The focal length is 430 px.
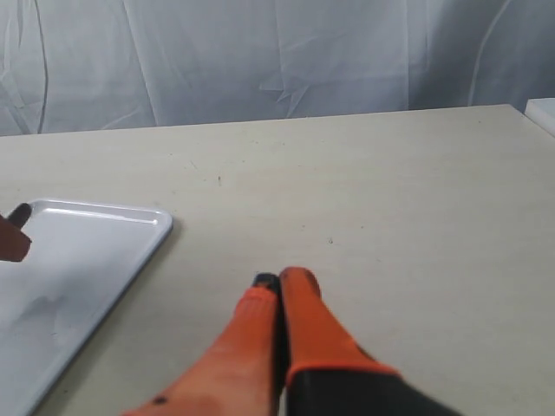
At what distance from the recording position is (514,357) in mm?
302

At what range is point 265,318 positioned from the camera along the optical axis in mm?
91

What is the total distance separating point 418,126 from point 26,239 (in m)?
0.490

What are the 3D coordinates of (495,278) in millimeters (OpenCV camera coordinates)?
(182, 73, 359)

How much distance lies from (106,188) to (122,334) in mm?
232

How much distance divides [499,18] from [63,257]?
2.192 ft

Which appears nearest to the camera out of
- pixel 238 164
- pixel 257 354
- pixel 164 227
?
pixel 257 354

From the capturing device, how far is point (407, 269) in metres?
0.370

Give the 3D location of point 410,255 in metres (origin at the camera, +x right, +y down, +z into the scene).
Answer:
(0.120, 0.058, 0.384)

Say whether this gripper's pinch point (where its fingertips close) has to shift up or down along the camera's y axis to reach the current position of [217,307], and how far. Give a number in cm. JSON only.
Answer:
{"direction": "down", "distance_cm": 6.1}

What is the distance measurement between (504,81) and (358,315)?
1.827 ft

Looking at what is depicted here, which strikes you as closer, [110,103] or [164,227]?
[164,227]

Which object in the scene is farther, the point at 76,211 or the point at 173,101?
the point at 173,101

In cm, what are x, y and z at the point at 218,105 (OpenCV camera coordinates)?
(-10.1, -14.8, 74.2)

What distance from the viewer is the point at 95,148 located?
60.7 cm

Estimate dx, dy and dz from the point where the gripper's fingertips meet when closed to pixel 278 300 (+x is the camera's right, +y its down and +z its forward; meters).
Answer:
(-0.001, -0.008, -0.019)

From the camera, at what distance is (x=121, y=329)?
1.088 feet

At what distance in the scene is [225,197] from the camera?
480 mm

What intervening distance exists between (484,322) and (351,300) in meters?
0.099

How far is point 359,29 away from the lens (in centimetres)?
65.6

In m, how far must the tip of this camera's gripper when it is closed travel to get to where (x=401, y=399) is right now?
0.060

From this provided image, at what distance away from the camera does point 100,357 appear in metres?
0.312

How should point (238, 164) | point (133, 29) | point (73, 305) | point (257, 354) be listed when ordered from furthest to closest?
point (133, 29) > point (238, 164) > point (73, 305) > point (257, 354)

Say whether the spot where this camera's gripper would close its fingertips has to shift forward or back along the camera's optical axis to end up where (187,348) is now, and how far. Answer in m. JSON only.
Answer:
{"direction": "forward", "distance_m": 0.197}

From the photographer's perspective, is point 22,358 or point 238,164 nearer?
point 22,358

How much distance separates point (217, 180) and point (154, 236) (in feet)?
0.393

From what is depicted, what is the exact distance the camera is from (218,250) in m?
0.403
